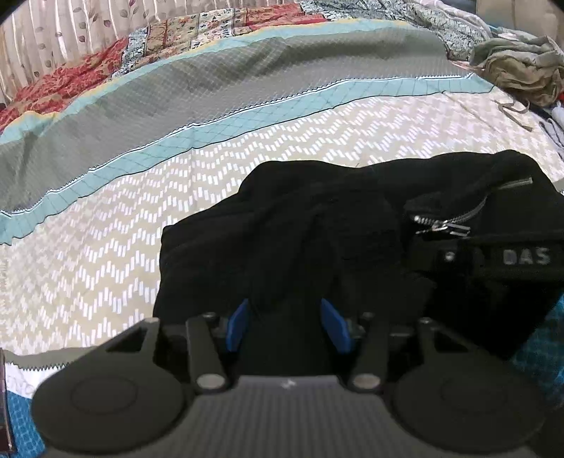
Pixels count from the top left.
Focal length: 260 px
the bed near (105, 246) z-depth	25.5 centimeters.
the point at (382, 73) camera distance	44.6 centimeters.
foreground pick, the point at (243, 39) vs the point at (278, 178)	The point at (278, 178).
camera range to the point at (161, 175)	32.8 centimeters.
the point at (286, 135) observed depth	34.2 centimeters.
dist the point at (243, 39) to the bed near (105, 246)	53.1 centimeters.
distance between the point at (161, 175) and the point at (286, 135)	18.1 centimeters.
